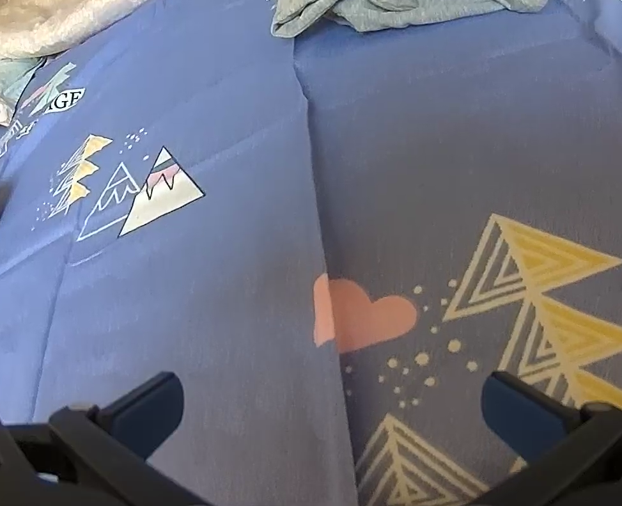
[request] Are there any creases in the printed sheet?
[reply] Yes, there are creases running across the sheet.
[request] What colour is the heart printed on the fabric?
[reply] The heart is a pinkish coral colour.
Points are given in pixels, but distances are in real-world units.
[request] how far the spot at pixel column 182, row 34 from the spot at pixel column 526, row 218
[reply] Straight line: 21.7 inches.
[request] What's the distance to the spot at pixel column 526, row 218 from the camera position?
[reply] Estimated at 9.1 inches.
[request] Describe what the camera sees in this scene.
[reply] A blue sheet with printed mountains, trees and other shapes is spread out across most of the view. Some other fabric, including a grey-green piece and something cream and fluffy, lies along the far edge. Two dark gripper fingers show at the bottom corners.
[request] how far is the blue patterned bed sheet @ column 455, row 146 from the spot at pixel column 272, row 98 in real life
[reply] They're about 7.2 inches apart.
